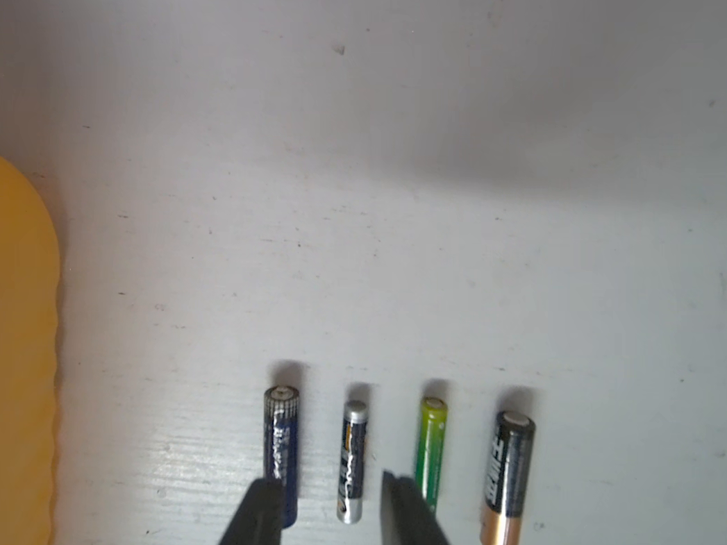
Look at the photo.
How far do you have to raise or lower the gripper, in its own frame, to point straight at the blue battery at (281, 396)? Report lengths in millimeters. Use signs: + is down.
36
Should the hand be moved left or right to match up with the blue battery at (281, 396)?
left
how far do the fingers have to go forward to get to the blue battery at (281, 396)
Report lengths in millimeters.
64
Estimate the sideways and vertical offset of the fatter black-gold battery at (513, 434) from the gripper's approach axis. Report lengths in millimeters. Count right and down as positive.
67, 46
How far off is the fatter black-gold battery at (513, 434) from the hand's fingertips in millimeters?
100
